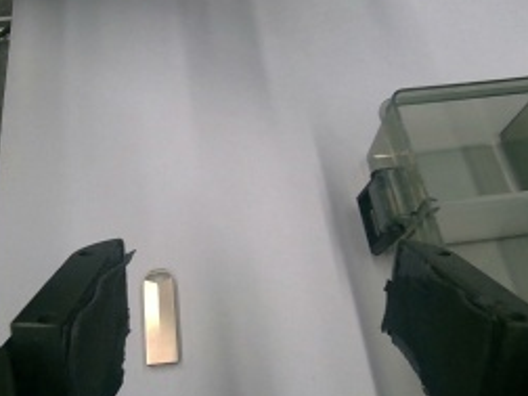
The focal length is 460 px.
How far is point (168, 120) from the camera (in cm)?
21.9
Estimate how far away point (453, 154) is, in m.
0.208
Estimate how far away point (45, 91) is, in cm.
22.6
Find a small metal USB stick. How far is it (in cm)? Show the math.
Location: (160, 317)
Opposite edges: (157, 269), (163, 363)
Size in pixels = √((163 - 157)² + (363 - 269)²) = 94 px
Real size ≈ 3.8 cm
Distance = focal length · real size / size in pixels = 460 · 3.8 / 94 = 18.6 cm
